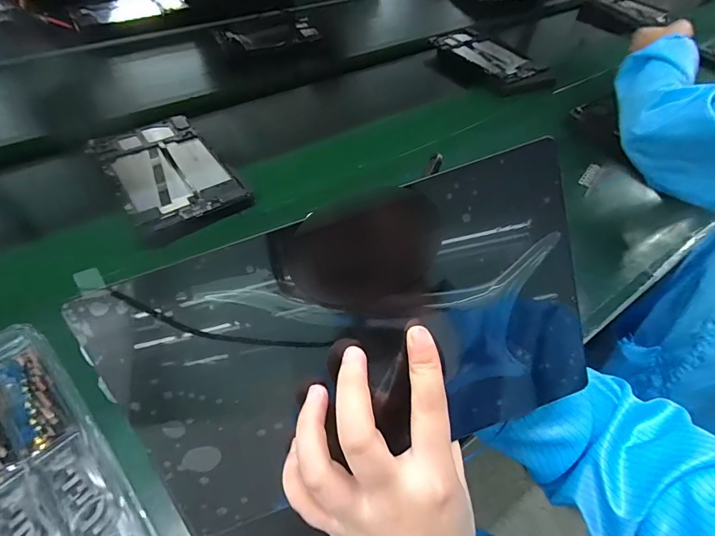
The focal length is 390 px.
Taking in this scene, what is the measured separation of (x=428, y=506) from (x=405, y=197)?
1.219ft

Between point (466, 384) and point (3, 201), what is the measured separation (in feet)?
3.46

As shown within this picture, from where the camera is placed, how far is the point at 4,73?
98.4 cm

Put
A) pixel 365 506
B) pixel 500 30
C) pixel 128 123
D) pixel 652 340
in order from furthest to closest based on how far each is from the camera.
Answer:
pixel 500 30
pixel 128 123
pixel 652 340
pixel 365 506

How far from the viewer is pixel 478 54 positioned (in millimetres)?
876

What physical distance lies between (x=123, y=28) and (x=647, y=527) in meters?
1.25

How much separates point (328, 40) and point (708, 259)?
1.43 m

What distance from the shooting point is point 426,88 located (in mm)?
958

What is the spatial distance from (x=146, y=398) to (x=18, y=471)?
0.842ft

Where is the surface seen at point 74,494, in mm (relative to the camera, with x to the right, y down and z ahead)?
(-238, 190, 330)

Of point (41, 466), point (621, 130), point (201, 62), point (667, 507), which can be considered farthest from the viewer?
point (201, 62)

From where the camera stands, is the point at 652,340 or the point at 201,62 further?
the point at 201,62

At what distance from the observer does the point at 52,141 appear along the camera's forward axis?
1.12 m

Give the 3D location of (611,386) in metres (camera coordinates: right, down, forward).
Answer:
(0.203, 0.095, 0.314)

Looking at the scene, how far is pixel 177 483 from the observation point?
0.687 ft

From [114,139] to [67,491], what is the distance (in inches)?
19.61

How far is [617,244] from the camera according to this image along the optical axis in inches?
23.69

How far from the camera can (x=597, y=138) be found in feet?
2.37

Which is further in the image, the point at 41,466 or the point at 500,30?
the point at 500,30

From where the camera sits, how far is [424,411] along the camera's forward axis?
0.638 ft

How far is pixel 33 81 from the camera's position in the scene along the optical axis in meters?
1.05

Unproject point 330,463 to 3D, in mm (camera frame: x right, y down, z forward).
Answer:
(-13, 93, 187)

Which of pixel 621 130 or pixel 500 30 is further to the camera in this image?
pixel 500 30
